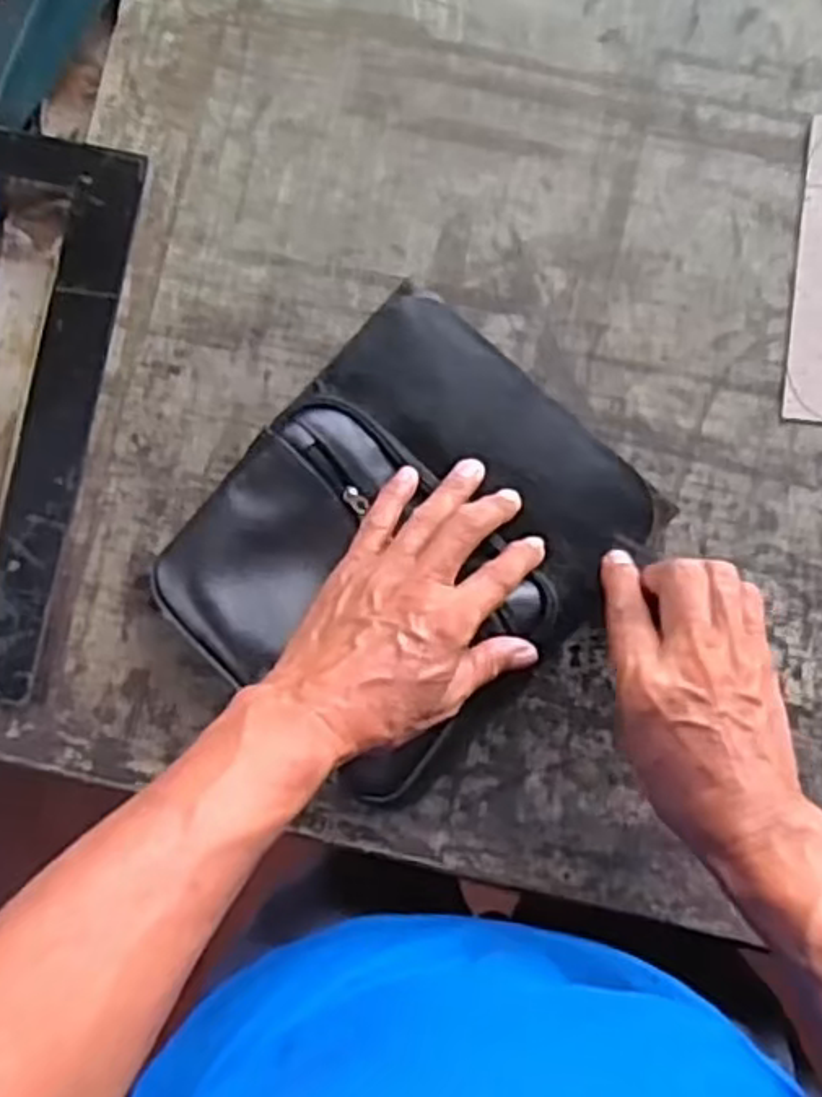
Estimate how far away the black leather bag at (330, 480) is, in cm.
52.0
